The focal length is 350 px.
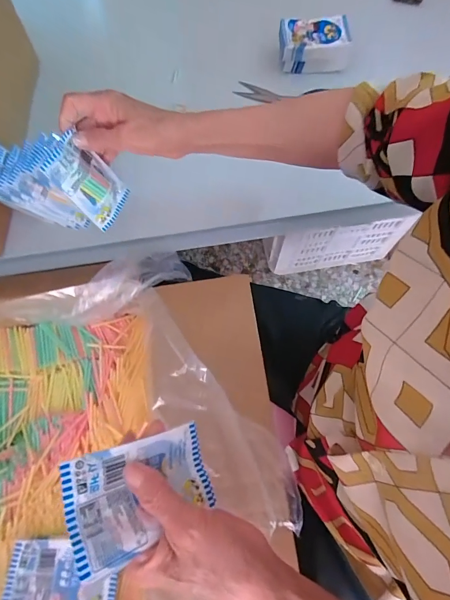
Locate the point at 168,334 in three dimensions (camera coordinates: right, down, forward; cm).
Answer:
(-6.1, 3.7, 37.4)

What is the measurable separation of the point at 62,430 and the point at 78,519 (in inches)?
9.63

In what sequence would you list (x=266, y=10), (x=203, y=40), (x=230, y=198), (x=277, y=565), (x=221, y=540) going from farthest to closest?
(x=203, y=40) → (x=266, y=10) → (x=230, y=198) → (x=277, y=565) → (x=221, y=540)

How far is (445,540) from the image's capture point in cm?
20.1

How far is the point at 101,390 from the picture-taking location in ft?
1.474

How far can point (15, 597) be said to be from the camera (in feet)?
1.075

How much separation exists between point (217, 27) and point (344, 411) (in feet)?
4.256

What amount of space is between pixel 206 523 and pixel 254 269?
1023mm

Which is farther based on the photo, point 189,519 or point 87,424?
point 87,424

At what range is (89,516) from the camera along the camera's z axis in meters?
0.216

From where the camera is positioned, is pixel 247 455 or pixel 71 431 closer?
pixel 247 455

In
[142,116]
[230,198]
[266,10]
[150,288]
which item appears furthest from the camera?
[266,10]

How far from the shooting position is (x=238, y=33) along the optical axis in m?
1.143

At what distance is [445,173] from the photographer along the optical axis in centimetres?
25.7

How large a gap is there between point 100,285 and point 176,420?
0.185 meters

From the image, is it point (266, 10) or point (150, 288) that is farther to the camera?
point (266, 10)

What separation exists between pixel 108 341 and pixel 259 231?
0.886ft

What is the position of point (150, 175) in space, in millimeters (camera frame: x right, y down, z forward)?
(-102, -170, 471)

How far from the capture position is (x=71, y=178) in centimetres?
35.9

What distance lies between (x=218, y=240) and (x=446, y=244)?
1.083ft

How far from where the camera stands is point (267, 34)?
3.716 feet

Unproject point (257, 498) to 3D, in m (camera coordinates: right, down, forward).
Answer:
(0.032, 0.192, 0.334)

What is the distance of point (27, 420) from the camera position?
443 millimetres
